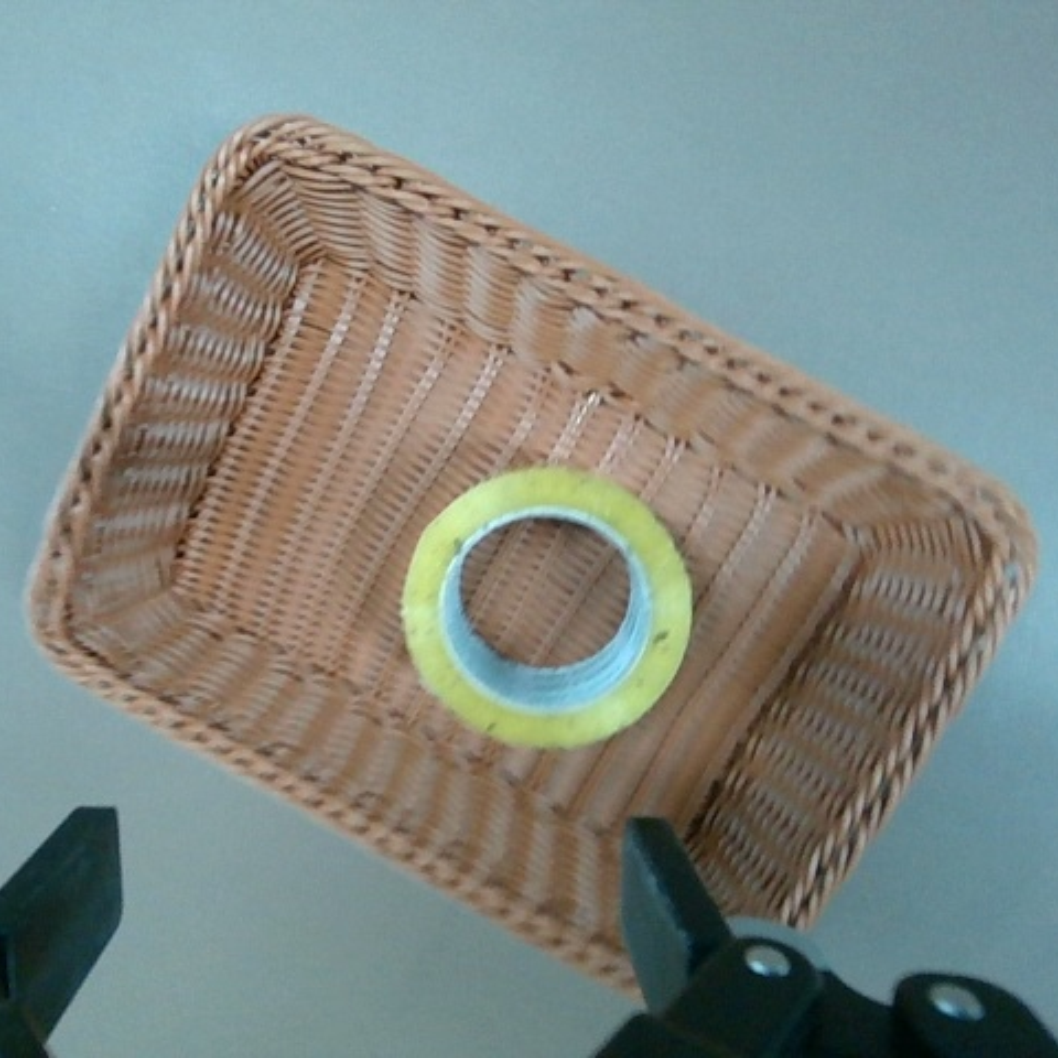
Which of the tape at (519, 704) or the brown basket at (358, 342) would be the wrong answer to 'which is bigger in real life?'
the tape

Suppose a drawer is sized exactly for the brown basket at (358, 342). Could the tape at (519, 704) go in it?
yes

